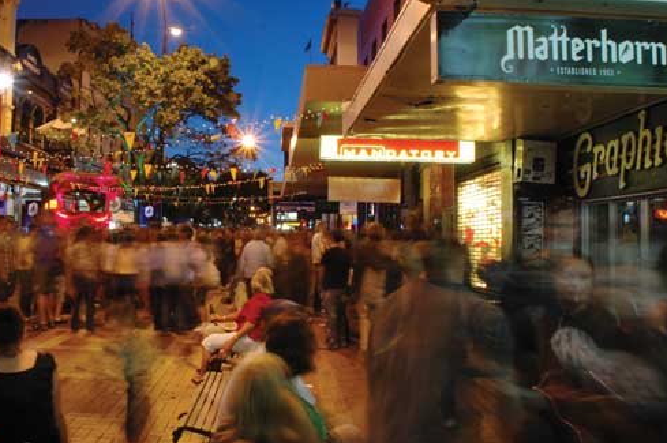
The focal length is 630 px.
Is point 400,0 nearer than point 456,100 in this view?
No

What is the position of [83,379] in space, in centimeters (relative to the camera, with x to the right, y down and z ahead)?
(-302, 191, 745)

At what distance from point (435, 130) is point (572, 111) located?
2206 mm

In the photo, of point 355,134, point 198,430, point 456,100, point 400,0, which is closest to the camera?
point 198,430

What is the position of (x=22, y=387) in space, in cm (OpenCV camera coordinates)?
(-198, 106, 390)

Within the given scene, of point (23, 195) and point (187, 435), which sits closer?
point (187, 435)

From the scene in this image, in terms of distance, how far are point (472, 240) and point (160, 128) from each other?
19.6 meters

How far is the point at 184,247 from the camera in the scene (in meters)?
10.3

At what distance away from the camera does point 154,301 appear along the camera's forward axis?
10.7m

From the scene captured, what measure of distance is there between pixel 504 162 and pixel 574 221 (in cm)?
180

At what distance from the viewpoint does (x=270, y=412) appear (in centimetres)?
249

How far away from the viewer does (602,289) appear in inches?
167

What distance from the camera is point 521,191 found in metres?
11.3

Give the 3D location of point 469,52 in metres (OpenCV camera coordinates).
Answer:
(1.13, -1.41, 5.32)

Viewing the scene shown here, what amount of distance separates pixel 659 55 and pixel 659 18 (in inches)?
14.6

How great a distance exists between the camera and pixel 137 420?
5.86m

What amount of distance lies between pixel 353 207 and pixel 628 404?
16.8 meters

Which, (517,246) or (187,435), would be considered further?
(517,246)

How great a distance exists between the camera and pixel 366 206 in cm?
2479

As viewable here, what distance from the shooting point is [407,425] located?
128 inches

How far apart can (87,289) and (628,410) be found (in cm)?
913

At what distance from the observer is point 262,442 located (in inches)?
89.4

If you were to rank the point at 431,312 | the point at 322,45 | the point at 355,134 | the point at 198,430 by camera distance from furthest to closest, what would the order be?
the point at 322,45 > the point at 355,134 > the point at 198,430 > the point at 431,312
